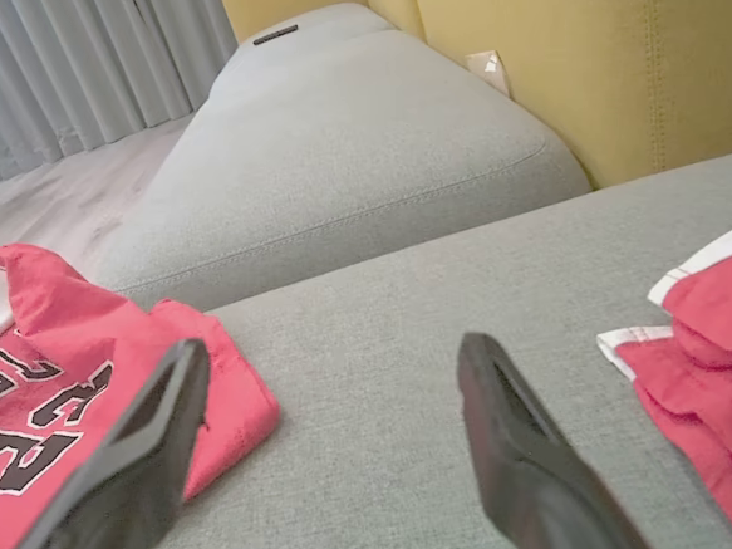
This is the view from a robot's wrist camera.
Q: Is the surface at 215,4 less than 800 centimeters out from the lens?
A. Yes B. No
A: A
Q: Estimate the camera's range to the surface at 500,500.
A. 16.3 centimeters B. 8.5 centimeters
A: B
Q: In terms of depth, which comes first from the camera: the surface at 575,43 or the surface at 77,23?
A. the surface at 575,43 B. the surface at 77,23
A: A
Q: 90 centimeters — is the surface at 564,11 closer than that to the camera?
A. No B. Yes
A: B
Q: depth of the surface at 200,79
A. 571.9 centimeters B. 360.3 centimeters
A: B
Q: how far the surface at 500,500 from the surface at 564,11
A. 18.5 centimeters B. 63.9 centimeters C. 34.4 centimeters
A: B
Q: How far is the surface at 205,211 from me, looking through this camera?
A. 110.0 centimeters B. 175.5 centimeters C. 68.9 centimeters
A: C
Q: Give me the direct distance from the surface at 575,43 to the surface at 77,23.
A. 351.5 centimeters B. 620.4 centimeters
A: A
